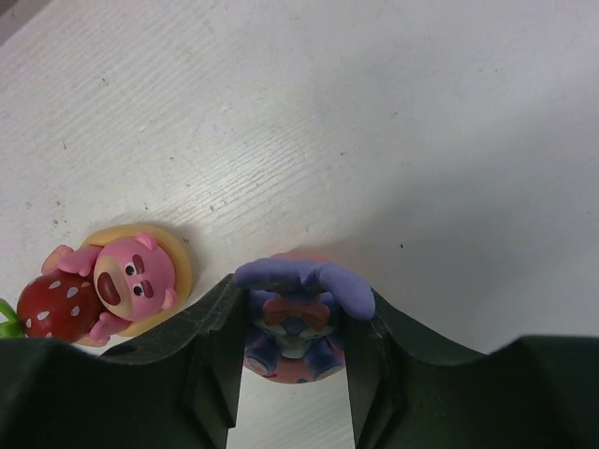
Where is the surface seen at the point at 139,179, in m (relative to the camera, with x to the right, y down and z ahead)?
(-0.078, -0.022, 0.181)

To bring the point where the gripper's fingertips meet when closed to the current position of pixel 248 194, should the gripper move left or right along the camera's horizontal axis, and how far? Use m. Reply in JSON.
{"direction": "left", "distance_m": 0.020}

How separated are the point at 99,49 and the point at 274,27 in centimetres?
8.7

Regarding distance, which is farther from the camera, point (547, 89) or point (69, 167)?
point (69, 167)

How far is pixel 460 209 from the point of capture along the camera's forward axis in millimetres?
164

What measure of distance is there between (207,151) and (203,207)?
0.088 ft

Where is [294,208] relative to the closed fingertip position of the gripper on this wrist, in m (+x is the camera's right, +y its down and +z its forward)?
(0.001, -0.026, 0.024)

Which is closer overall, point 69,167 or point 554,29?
point 554,29

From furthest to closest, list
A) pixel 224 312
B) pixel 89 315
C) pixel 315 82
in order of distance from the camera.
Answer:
pixel 315 82 > pixel 89 315 > pixel 224 312

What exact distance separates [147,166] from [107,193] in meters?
0.026

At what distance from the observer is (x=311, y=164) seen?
17.0 centimetres

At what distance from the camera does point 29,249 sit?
0.630ft

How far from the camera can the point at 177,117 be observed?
0.176 meters

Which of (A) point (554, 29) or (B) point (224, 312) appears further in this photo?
(A) point (554, 29)

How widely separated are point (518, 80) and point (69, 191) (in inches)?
8.56

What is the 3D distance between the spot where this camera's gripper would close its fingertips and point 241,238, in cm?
3.9

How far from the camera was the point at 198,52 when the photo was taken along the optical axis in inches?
6.76

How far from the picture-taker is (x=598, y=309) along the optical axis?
161 mm

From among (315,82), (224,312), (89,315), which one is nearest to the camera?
(224,312)

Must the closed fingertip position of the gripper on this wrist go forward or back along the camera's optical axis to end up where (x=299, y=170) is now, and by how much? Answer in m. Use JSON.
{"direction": "forward", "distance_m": 0.022}

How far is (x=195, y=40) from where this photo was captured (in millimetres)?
171

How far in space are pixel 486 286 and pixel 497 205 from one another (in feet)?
0.121

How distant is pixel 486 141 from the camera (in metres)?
0.160

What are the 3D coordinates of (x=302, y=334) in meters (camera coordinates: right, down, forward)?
(0.002, 0.036, 0.120)

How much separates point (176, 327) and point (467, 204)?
13.5 centimetres

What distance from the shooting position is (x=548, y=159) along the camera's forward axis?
15.8 centimetres

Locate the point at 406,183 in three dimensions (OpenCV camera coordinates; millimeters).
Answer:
(49, -18, 166)
